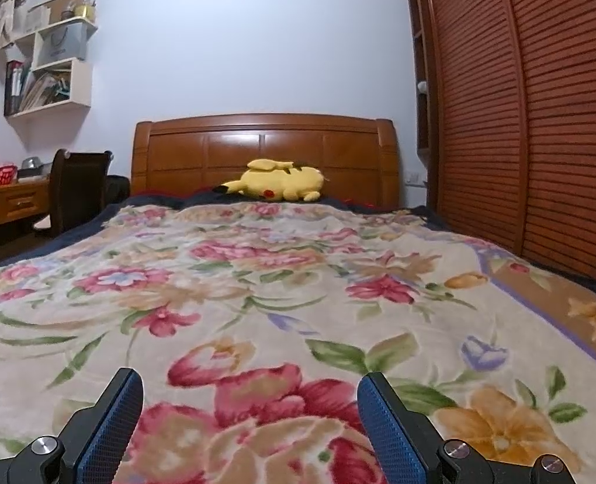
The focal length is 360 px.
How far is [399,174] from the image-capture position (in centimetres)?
206.3

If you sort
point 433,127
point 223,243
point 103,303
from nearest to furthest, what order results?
point 103,303 → point 223,243 → point 433,127

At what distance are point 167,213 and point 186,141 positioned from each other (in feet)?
1.836

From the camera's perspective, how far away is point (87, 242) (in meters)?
1.064

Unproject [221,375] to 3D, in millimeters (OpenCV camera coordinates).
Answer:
(-85, 149, 377)

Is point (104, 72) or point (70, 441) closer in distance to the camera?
point (70, 441)

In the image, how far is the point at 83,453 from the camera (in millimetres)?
62

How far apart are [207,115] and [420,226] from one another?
132.8cm

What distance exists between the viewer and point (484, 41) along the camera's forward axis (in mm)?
1060

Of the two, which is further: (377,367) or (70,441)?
(377,367)

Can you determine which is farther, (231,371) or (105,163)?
(105,163)

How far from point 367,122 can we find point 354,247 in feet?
3.873

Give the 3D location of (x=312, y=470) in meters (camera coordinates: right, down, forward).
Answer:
(0.017, 0.174, 0.236)

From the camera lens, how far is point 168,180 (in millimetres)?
1883

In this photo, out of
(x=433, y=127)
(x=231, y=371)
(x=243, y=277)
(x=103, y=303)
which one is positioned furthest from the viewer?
(x=433, y=127)

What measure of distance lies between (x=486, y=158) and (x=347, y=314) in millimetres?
983

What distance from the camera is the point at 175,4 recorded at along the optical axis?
71.08 inches

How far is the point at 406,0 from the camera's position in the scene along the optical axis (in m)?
1.845

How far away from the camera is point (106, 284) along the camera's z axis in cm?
65.7

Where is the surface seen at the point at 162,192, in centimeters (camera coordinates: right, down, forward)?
(-69.7, -27.0, 177.5)

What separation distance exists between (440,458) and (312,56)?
217.4 centimetres

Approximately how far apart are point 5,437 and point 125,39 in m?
2.325

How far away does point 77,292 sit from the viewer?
596 millimetres
